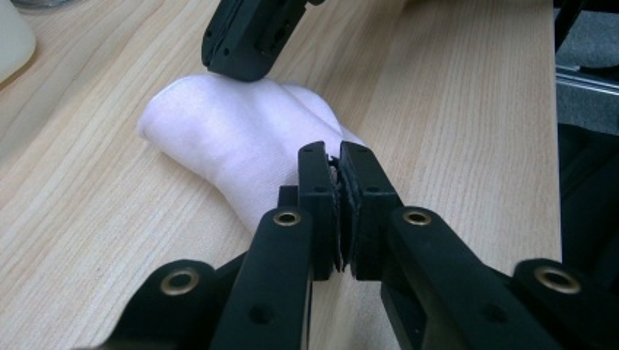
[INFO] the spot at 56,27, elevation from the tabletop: 0.0 cm
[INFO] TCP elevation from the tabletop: 1.6 cm
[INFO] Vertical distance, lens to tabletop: 11.4 cm
